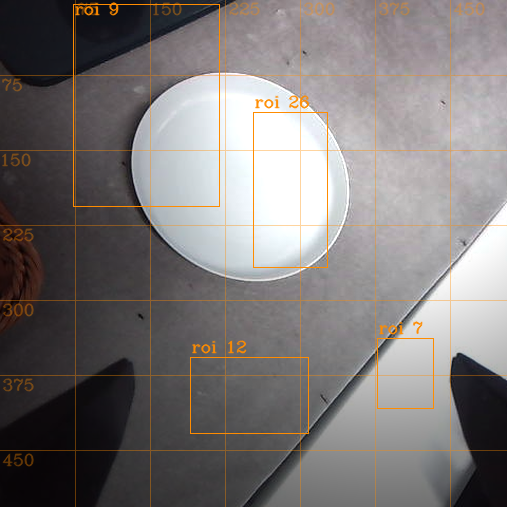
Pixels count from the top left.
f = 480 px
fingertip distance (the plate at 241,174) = 311 mm
